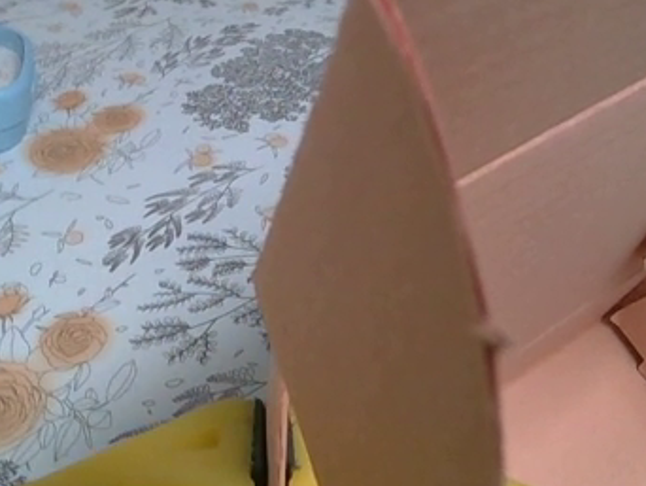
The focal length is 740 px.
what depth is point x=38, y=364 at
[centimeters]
The depth is 29.2 cm.
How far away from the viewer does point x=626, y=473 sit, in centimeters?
Point x=626, y=473 sits about 21.0 cm away.
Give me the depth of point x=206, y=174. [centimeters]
The camera is 39.7 cm from point x=206, y=174.
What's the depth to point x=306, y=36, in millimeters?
I'd say 538 mm.
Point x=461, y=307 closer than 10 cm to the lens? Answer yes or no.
Yes.
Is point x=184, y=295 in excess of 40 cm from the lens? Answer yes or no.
No.
